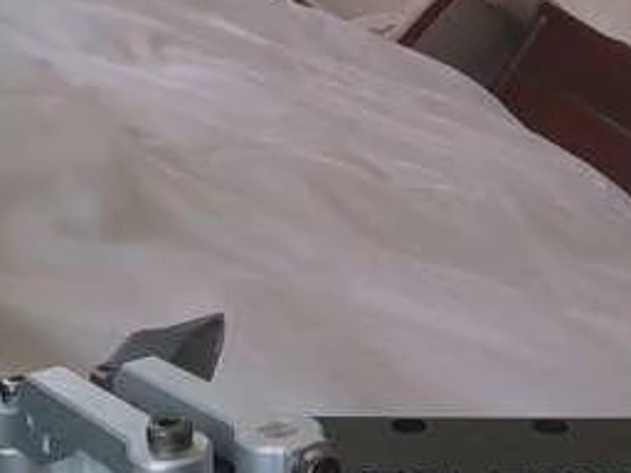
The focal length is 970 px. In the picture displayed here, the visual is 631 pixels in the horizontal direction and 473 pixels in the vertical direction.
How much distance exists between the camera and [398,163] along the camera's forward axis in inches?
29.89

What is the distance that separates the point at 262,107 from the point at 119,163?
0.845 ft

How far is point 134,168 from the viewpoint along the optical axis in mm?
446

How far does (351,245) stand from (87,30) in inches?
10.00

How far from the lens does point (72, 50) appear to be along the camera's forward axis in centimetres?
60.7

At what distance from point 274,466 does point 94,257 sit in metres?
0.255

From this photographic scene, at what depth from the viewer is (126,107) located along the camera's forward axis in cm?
53.6

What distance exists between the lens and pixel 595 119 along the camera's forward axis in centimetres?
302.6

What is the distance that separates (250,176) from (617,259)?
50.9 cm

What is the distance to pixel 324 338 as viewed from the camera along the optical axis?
414 mm

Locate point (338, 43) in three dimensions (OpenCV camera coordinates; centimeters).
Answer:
(3.0, -24.8, 122.1)

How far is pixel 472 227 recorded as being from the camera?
707mm

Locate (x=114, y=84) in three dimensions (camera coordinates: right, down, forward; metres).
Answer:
(-0.114, -0.088, 0.560)

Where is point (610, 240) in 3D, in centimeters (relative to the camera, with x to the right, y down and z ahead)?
(31.2, 0.4, 100.7)

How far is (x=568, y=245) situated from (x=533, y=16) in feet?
8.088

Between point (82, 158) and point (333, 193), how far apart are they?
204 millimetres

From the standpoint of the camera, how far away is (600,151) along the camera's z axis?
3012 millimetres

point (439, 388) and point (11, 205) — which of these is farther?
point (439, 388)

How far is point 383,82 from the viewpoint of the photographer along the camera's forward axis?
1158 millimetres

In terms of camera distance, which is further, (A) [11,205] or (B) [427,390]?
(B) [427,390]
